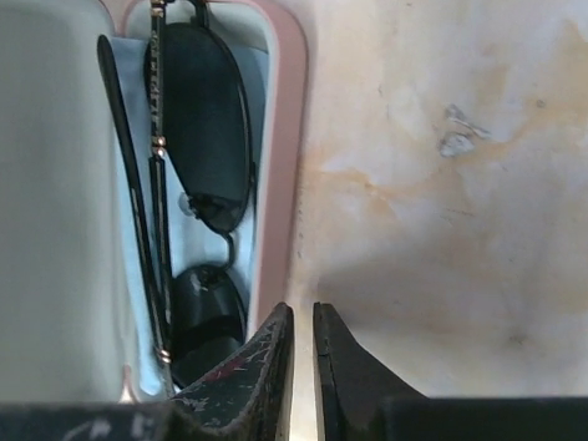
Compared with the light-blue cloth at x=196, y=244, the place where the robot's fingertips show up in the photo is lower.
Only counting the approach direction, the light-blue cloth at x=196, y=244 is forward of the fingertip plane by 2.4 centimeters.
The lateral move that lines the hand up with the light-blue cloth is 3.7 centimeters to the left.
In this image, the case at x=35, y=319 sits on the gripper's left.
